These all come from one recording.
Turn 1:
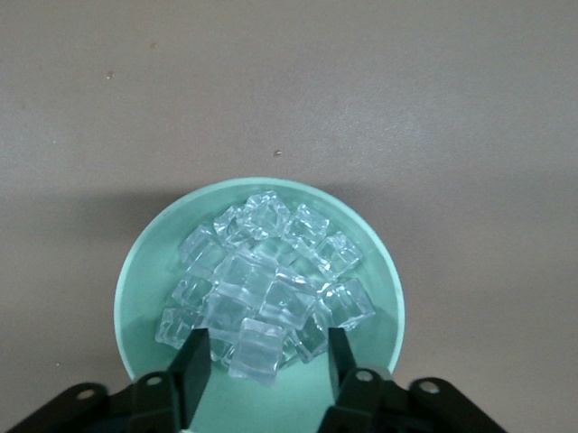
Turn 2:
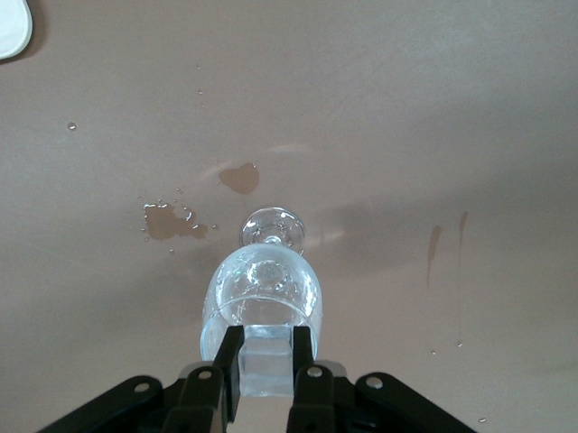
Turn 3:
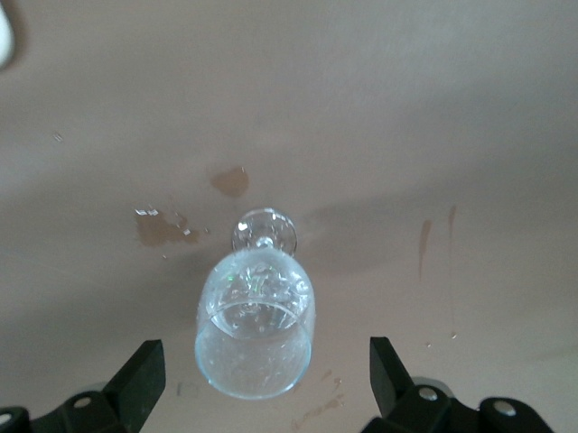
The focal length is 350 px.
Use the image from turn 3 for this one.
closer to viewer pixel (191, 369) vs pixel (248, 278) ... pixel (248, 278)
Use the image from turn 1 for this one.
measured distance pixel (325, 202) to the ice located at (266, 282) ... 0.057 m
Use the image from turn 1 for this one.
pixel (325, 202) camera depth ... 0.156 m
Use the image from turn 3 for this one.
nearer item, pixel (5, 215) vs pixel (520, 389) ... pixel (5, 215)
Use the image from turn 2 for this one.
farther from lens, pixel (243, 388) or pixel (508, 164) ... pixel (508, 164)
